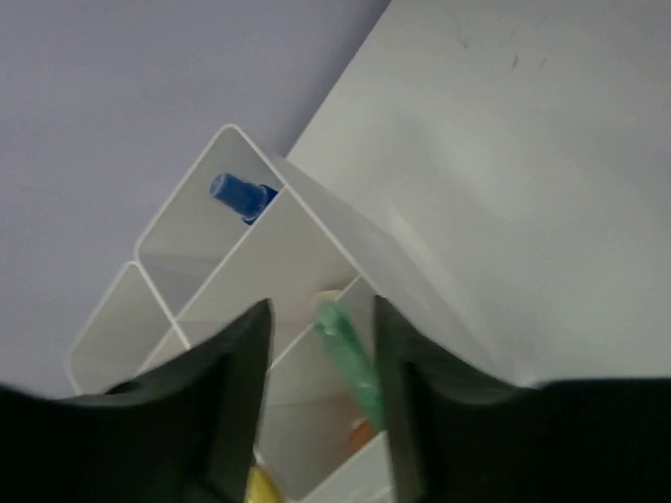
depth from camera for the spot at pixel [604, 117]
0.212 metres

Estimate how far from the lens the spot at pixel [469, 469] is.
0.055 metres

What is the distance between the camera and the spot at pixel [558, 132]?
0.228 metres

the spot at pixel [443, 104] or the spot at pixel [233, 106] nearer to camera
the spot at pixel [443, 104]

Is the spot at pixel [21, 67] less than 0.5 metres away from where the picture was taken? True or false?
true

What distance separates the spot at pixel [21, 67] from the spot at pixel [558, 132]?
0.387 metres

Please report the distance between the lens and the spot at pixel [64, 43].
0.325 metres

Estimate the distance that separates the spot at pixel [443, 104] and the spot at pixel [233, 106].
0.206 metres

